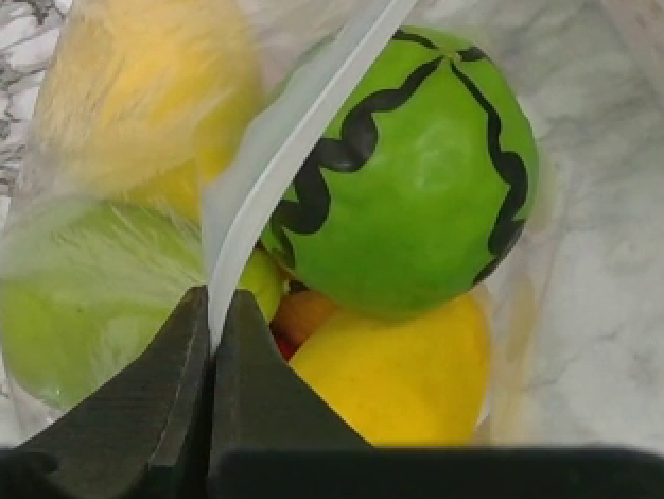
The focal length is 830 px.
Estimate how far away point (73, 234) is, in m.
0.241
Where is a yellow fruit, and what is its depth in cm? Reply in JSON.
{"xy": [406, 381], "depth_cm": 22.9}
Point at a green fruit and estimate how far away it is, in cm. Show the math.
Pixel: (410, 200)
Opposite edges: (341, 305), (497, 70)
Size in pixels = sqrt((497 - 341)^2 + (305 - 70)^2) = 282 px
Actual size ≈ 7.5 cm
Distance = focal length * actual size / size in pixels = 830 * 7.5 / 282 = 22.1 cm
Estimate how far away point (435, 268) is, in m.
0.212
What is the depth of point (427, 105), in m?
0.201
